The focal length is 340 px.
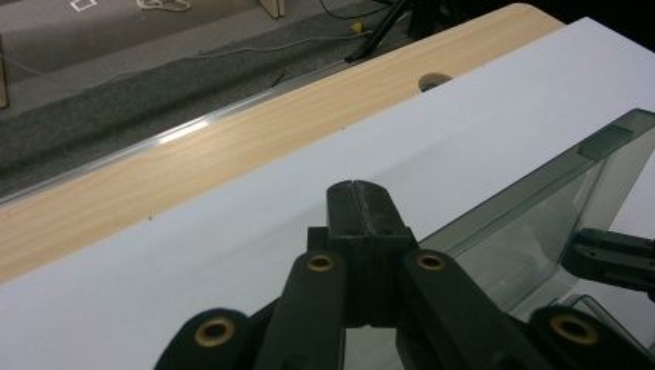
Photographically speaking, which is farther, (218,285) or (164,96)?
(164,96)

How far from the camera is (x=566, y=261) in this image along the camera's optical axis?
20.7cm

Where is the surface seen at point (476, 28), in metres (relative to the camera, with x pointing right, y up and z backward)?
(0.216, 0.228, -0.483)

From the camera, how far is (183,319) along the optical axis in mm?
246

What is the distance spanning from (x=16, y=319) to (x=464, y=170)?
0.385 m

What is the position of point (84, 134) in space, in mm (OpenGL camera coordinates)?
(-914, 190, -1248)

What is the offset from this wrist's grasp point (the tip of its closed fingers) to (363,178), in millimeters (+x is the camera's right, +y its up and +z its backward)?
(24, 14, -203)

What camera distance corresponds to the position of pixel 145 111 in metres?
1.311

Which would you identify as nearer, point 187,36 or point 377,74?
point 377,74

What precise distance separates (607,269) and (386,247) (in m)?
0.191

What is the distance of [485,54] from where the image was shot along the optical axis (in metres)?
0.450

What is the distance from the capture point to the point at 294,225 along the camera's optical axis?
0.289m

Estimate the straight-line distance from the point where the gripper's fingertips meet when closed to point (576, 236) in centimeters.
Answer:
17.3

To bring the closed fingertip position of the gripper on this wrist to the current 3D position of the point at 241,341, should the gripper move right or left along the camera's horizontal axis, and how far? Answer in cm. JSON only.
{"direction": "left", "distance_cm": 2.4}

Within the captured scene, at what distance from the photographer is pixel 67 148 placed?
47.84 inches

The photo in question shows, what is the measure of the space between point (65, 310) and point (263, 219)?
0.160 metres

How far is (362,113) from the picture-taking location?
0.391m

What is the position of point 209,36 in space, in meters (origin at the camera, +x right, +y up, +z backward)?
(-0.551, 0.696, -1.554)

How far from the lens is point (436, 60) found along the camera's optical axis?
44.3 cm

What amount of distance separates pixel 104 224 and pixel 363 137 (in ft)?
0.849

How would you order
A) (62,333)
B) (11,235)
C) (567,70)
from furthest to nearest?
(567,70), (11,235), (62,333)

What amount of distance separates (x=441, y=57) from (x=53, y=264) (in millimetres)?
476

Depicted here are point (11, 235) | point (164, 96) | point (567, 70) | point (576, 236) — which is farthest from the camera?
point (164, 96)

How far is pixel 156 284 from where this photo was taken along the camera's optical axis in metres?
0.259

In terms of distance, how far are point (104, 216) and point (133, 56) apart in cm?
146.6

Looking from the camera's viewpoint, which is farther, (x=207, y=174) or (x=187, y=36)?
(x=187, y=36)

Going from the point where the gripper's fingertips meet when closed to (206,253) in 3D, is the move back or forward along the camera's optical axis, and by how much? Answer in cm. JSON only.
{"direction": "forward", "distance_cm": 16.1}
